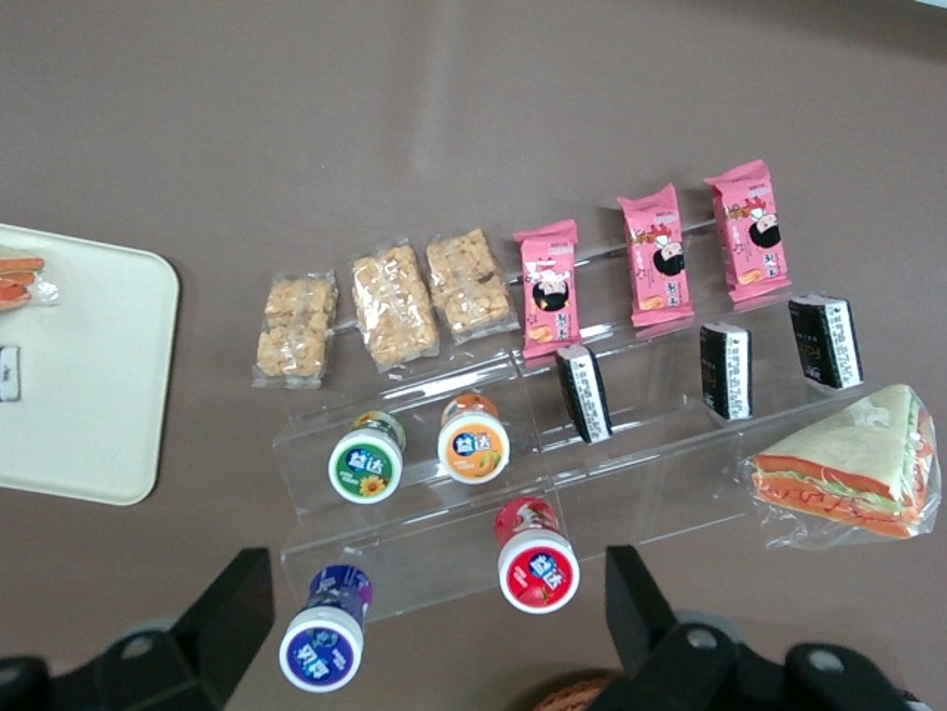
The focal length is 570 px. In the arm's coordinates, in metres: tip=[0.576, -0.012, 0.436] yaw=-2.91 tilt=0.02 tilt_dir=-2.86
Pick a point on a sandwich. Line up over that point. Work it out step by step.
Sandwich: pixel (855, 470)
Going straight down, the gripper lands at: (462, 354)
Offset right in the picture ≈ 0.273 m
Offset up in the picture ≈ -0.060 m
Picture right, in the arm's axes = (cos(yaw), sin(yaw)) = (cos(-2.91), sin(-2.91)) = (-0.973, -0.230)
Picture up, in the arm's axes = (-sin(yaw), cos(yaw)) = (0.230, -0.973)
Move = offset right × picture right + offset up × picture up = 0.273 × (-0.973, -0.230) + (-0.060) × (0.230, -0.973) = (-0.279, -0.004) m
New position = tip + move = (0.576, -0.012) + (-0.279, -0.004) = (0.297, -0.016) m
Length of the move = √((-0.279)² + (-0.004)²) = 0.279 m
Lined up already (within 0.02 m)? 0.279 ≥ 0.02, so no
